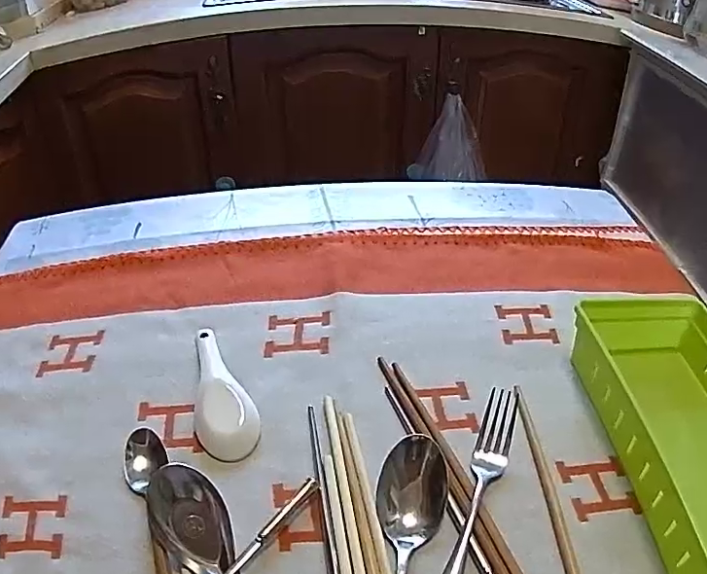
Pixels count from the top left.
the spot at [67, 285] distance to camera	0.485 m
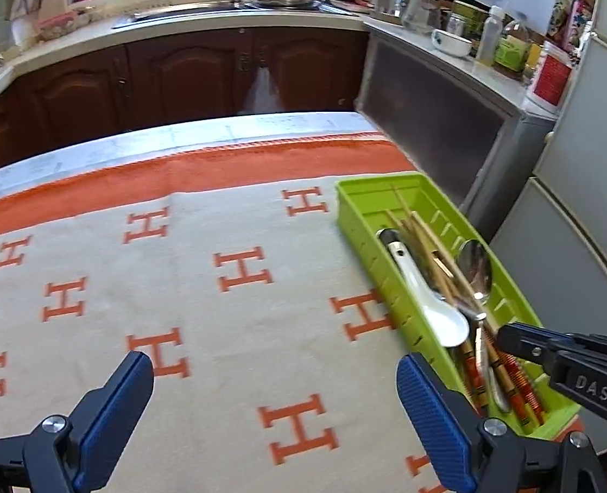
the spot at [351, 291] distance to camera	0.296 m
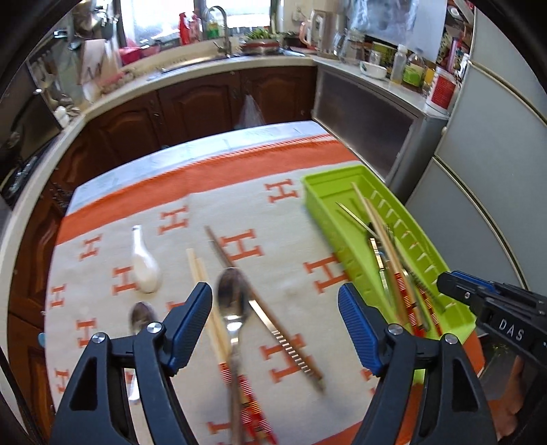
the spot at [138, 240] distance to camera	0.263 m
